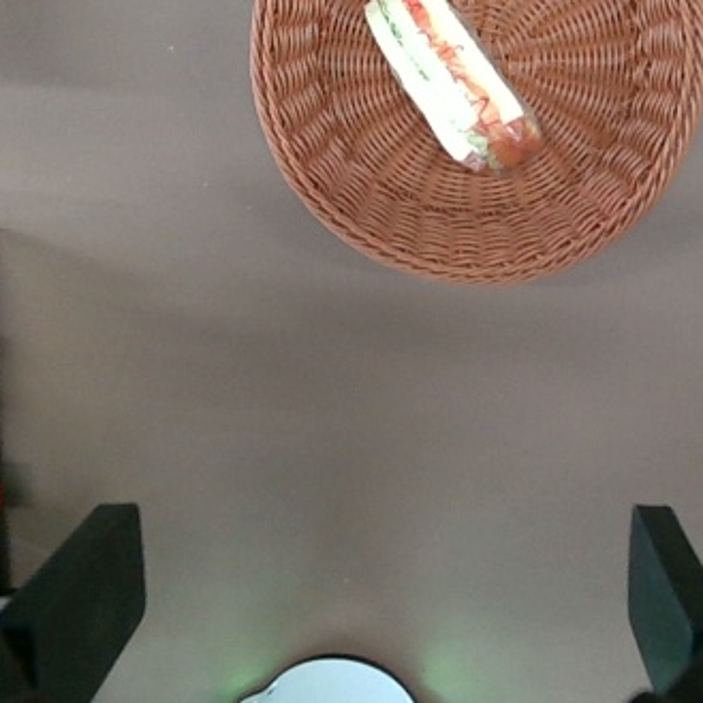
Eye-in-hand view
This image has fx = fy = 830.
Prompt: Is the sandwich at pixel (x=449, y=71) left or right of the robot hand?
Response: right

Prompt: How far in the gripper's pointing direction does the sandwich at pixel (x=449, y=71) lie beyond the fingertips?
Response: 13.6 inches

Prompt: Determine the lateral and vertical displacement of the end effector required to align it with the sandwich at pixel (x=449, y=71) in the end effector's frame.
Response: right: 0.4 inches; up: 4.1 inches

